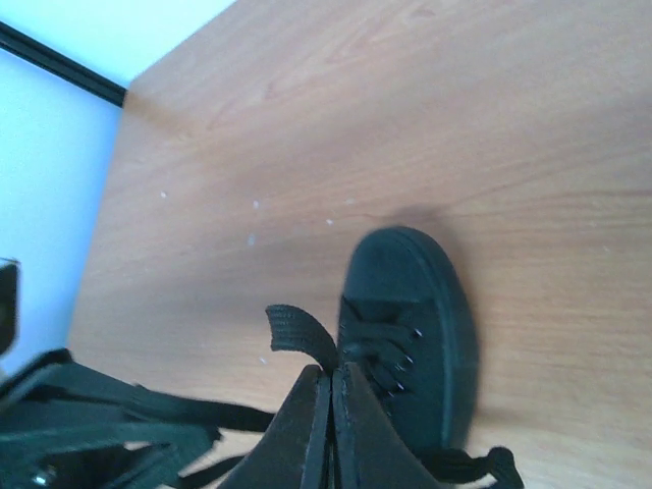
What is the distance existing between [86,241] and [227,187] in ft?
1.40

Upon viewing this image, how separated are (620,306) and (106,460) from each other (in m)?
0.27

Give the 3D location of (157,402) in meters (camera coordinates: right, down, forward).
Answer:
(-0.073, 0.069, 0.171)

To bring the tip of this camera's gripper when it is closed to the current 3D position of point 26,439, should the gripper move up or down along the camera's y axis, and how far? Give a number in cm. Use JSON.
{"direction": "down", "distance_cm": 4.1}

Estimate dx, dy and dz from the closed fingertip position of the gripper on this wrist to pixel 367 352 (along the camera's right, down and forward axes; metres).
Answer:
(0.023, 0.032, 0.144)

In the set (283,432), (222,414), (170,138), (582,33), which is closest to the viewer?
(283,432)

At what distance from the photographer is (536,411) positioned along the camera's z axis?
21.8 cm

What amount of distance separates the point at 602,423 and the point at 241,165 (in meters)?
0.39

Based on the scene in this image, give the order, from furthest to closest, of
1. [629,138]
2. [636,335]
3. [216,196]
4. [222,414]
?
[216,196]
[629,138]
[636,335]
[222,414]

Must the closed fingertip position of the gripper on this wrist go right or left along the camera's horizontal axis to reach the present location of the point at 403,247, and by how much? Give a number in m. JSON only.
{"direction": "right", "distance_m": 0.047}

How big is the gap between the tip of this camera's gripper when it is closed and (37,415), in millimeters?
142

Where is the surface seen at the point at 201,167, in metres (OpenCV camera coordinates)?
(-0.160, -0.097, 0.509)

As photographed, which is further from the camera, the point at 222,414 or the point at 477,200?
the point at 477,200

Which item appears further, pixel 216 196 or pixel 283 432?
pixel 216 196

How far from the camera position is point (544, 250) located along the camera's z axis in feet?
0.77

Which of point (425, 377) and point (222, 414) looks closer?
point (222, 414)

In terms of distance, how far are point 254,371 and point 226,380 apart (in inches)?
1.53

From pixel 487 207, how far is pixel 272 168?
0.23m

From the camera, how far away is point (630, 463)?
18.9cm

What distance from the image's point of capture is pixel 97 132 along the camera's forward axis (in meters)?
0.77

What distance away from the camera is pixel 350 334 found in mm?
251

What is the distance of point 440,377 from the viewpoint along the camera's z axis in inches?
8.78

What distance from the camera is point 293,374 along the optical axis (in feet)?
1.08

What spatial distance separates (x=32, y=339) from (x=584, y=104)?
0.79 metres

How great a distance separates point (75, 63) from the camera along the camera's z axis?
2.385 feet

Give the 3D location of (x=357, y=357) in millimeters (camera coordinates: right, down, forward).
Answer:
(19, 69, 243)

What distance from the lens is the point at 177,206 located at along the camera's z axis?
520 millimetres
